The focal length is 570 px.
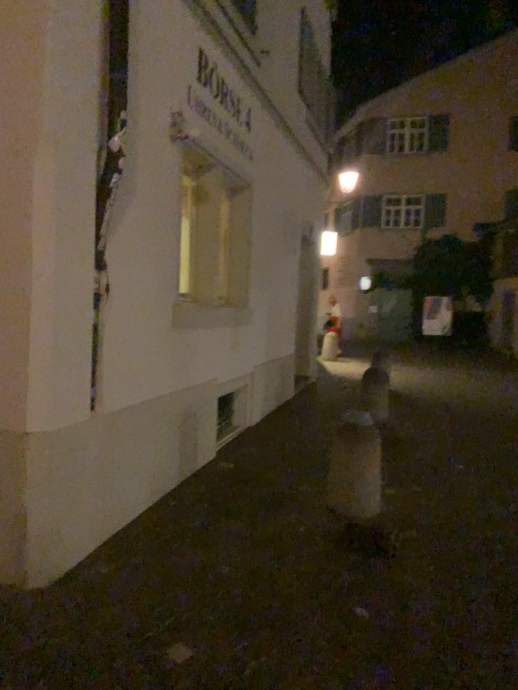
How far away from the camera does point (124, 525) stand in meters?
3.56

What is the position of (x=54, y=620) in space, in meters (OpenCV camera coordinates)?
(-0.90, 1.25, 2.54)

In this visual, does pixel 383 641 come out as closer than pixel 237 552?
Yes

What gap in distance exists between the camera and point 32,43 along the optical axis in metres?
2.69

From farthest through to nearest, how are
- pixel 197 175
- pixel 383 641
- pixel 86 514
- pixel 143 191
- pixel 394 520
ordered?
pixel 197 175 > pixel 394 520 > pixel 143 191 > pixel 86 514 > pixel 383 641

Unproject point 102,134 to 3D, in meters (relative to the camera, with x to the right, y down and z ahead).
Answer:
(-0.83, -1.09, 3.08)

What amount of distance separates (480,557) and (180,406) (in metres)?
2.30

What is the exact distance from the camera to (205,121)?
4.64m

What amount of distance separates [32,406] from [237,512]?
5.67ft

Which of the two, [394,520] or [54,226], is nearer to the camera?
[54,226]

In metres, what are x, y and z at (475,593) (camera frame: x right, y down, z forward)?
(1.18, 1.39, 3.12)

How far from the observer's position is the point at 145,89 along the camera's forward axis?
3566mm

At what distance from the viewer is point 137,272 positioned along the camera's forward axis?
3619 mm

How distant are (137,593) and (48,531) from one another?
0.53 metres

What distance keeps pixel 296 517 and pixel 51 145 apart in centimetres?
275

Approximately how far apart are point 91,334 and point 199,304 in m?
1.80

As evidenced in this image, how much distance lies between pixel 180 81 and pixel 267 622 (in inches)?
138

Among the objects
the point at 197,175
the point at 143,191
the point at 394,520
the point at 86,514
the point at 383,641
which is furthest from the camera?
the point at 197,175

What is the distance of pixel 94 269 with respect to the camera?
3117 mm

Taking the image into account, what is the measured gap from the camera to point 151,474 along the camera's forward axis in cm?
395

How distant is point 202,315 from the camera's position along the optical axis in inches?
187

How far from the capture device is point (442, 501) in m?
4.46

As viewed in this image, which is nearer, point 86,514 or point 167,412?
point 86,514
